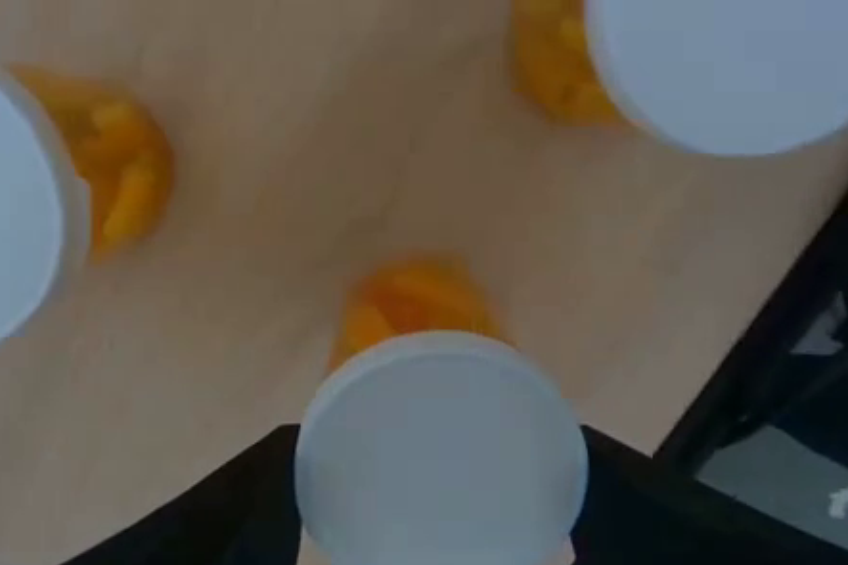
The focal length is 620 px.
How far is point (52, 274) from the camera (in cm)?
8.8
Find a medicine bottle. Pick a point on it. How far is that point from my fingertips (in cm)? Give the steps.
Where the fingertips would meet: pixel (438, 459), depth ≈ 11.0 cm
Medicine bottle: pixel (439, 460), depth ≈ 9.2 cm
Forward = object depth − fingertip depth = 9.2 − 11.0 = -1.8 cm
Right of the fingertips ≈ -0.2 cm
Down from the fingertips ≈ -0.3 cm
Total distance = √(forward² + right² + down²) = √((-1.8)² + (-0.2)² + (-0.3)²) = 1.8 cm
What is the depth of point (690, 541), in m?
0.068
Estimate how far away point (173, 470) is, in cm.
18.1
